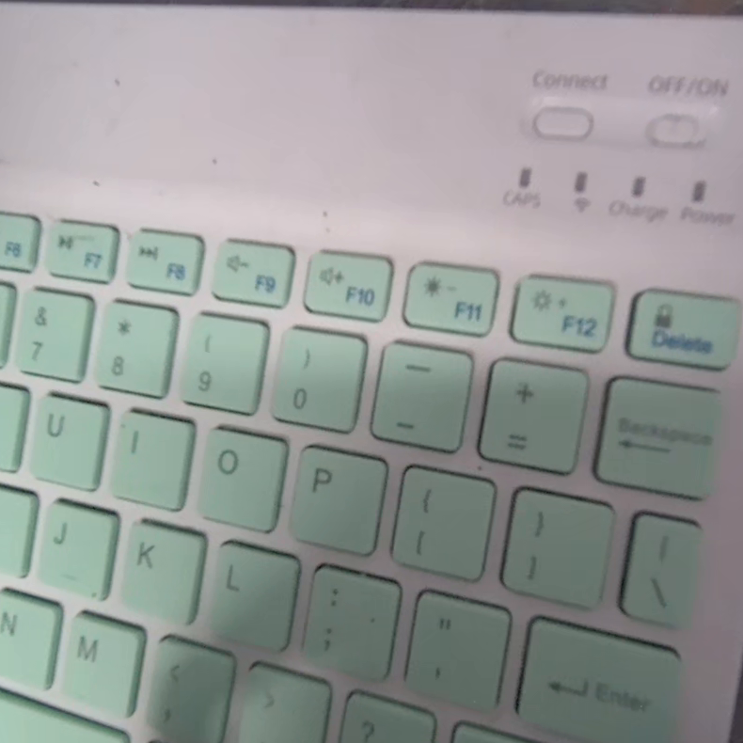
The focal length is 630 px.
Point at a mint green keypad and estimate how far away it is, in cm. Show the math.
Location: (355, 603)
Edges: (309, 616), (394, 630)
Apparent span = √((394 - 309)² + (630 - 616)²) = 86 px
Physical span ≈ 1.4 cm
Distance from the camera = focal length · physical span / apparent span = 630 · 1.4 / 86 = 10.3 cm
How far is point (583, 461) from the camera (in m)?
0.093
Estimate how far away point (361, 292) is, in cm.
10.2
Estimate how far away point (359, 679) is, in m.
0.098
